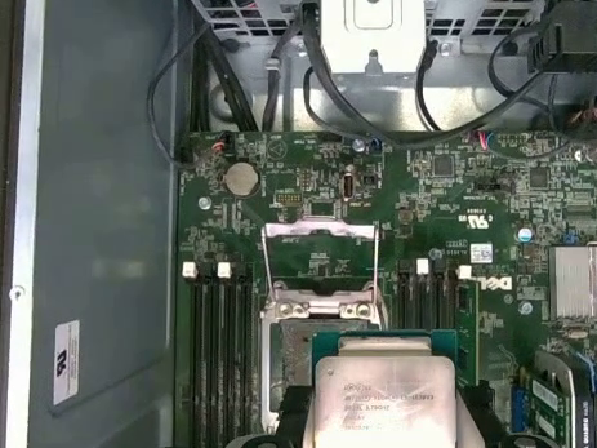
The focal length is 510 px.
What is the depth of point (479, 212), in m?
0.31
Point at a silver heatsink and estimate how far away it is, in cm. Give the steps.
Location: (589, 283)
Endpoints: (590, 244), (590, 316)
Size in pixels = 316 − 244 = 72 px
Physical size ≈ 4.2 cm
Distance from the camera = focal length × physical size / size in pixels = 510 × 4.2 / 72 = 29.8 cm
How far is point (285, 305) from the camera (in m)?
0.30
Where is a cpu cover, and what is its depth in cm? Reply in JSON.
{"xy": [320, 227], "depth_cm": 31.1}
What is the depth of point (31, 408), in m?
0.18
